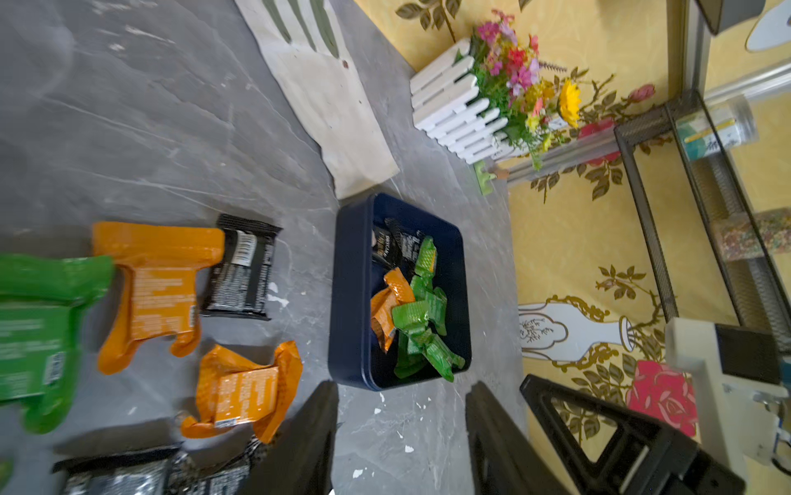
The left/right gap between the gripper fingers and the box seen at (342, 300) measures 54 millimetres to the left.
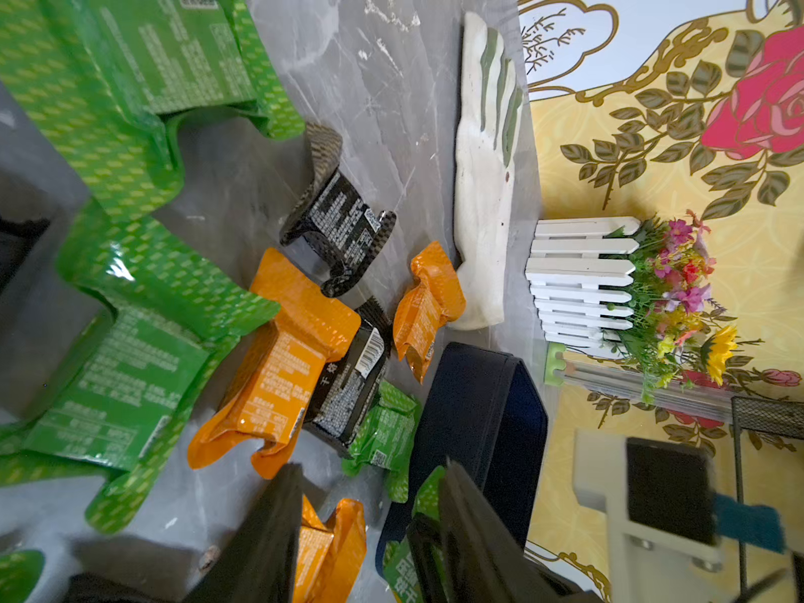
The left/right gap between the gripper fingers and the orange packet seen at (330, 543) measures 19 millimetres to the left.
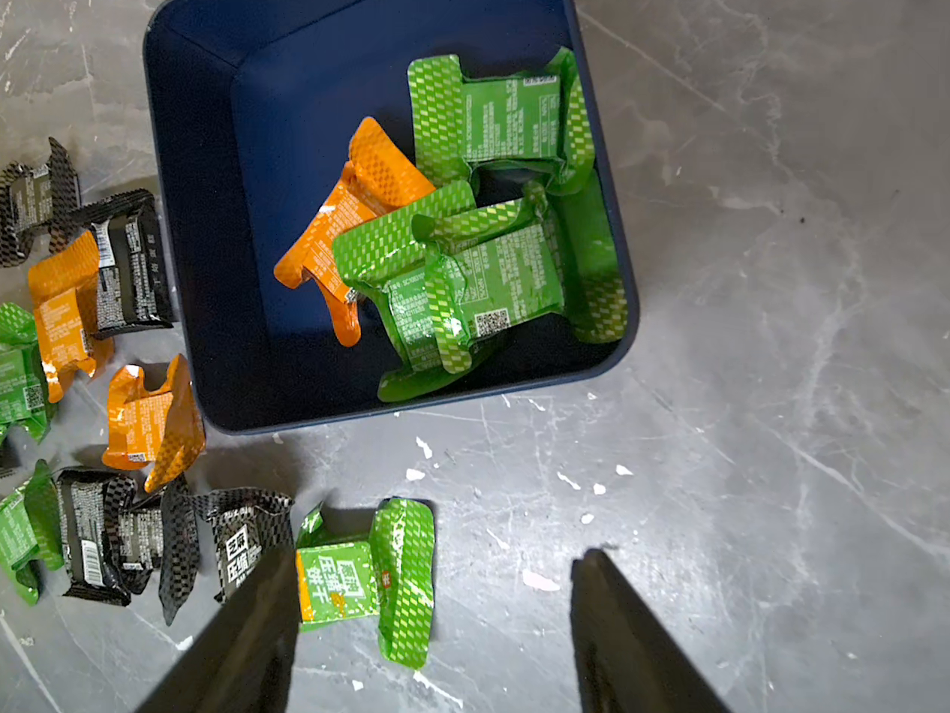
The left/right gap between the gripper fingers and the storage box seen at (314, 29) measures 58 millimetres to the left.
